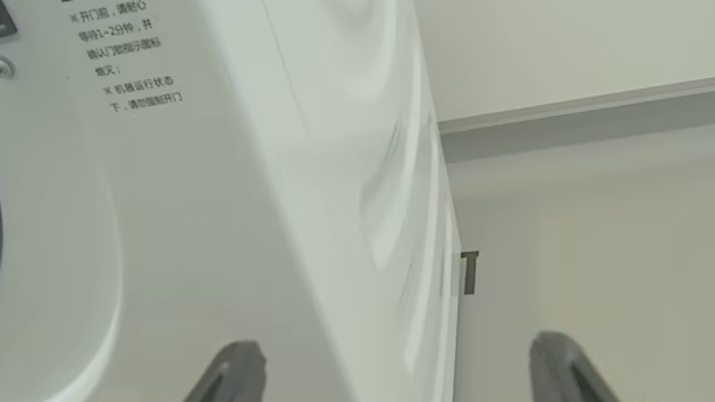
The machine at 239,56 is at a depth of 10 inches.
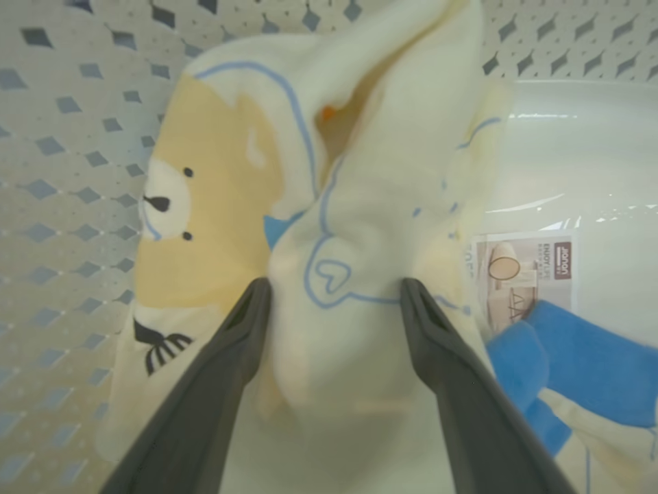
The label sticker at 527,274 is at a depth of 5 inches.
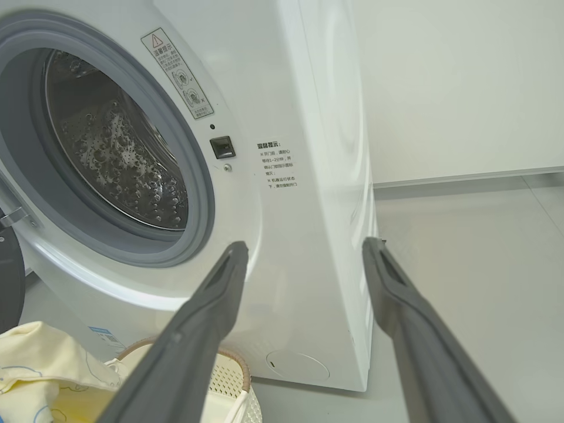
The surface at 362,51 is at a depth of 28 inches.
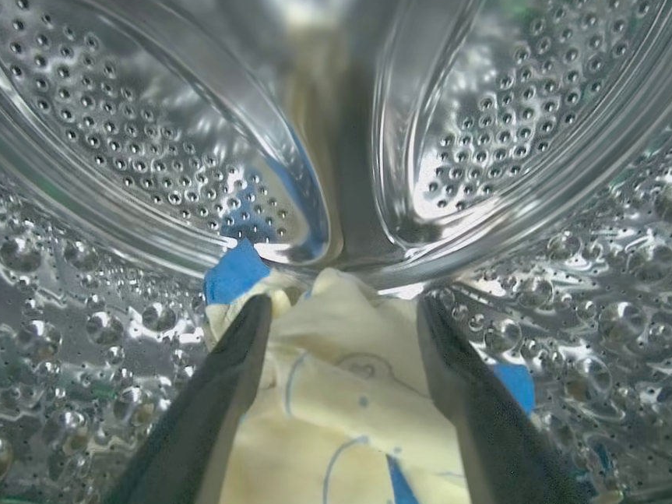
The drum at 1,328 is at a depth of 9 inches.
